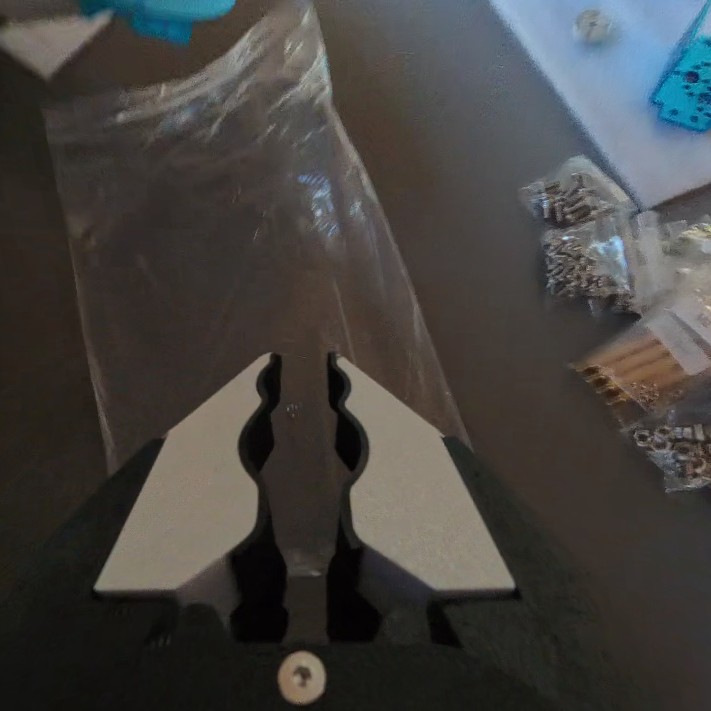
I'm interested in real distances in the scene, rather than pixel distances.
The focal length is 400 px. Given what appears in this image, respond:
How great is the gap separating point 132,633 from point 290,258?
19.7 centimetres

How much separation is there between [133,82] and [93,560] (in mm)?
308

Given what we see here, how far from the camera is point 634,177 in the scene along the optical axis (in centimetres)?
24.0

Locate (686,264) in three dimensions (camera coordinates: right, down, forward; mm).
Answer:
(148, -38, 211)

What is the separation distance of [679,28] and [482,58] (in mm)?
105

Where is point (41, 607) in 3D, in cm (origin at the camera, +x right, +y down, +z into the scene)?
(-4.8, 3.8, 5.1)

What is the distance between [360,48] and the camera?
0.894 ft

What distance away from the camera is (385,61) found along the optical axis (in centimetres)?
26.9

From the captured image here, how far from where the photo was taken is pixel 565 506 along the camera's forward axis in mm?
187

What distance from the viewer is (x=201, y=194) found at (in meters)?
0.24

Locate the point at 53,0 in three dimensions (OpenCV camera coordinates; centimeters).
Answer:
(-12.4, -14.1, 16.6)

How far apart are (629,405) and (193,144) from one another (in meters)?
0.27

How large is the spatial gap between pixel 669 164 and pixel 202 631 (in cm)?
29.4

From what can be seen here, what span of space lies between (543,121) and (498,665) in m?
0.28

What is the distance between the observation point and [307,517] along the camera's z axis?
180 millimetres

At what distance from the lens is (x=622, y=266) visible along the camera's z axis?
21.5cm

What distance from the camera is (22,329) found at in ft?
0.68

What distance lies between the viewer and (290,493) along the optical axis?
0.602ft
